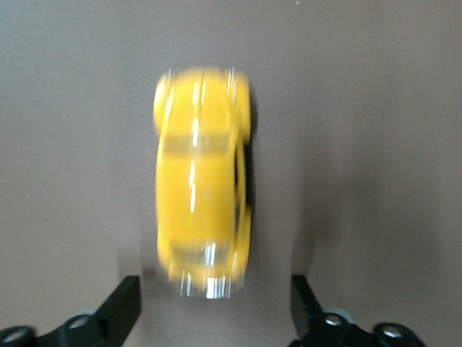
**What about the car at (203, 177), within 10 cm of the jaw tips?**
Yes.

